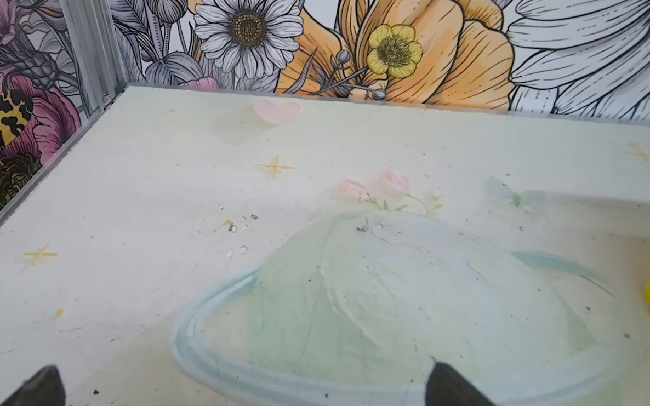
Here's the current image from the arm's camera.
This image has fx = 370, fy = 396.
Question: Compare the depth of point (91, 264) and point (642, 118); which is closer to the camera?
Answer: point (91, 264)

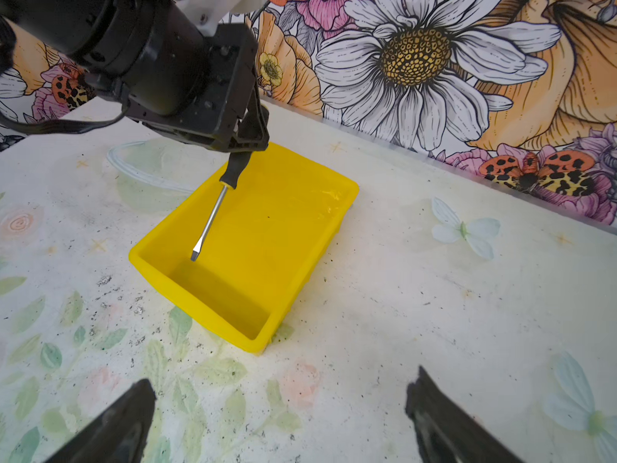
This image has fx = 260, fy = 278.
Question: Compare the depth of point (73, 90) and point (47, 397); which is closer to the camera?
Answer: point (47, 397)

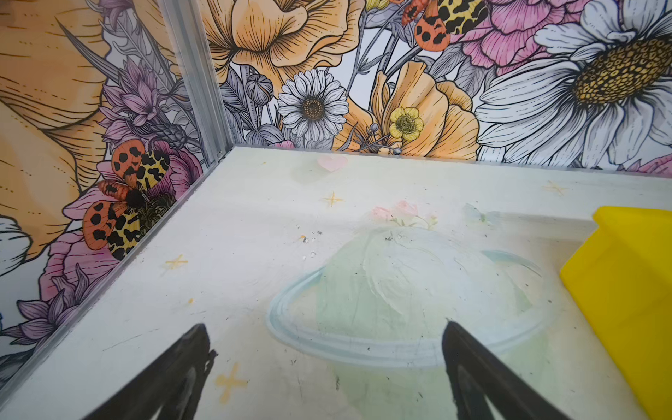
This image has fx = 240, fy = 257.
Question: Compare the depth of point (339, 260) and point (364, 181); which is closer to the camera?
Answer: point (339, 260)

